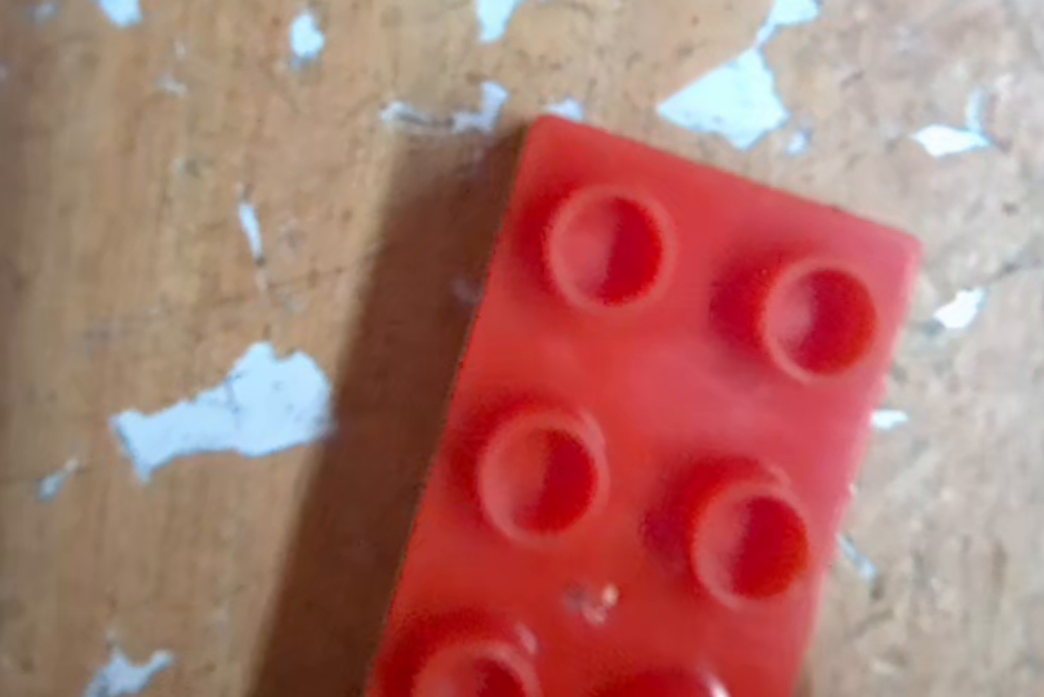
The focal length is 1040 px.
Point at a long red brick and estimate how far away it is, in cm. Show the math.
Position in the image: (612, 583)
Opposite edges: (408, 537), (807, 655)
Apparent span = √((807 - 408)² + (655 - 537)²) = 416 px
Real span ≈ 3.3 cm
Distance = focal length · real span / apparent span = 1040 · 3.3 / 416 = 8.2 cm
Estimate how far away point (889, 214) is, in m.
0.097
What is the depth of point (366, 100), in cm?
9.4
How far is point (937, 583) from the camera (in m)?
0.099
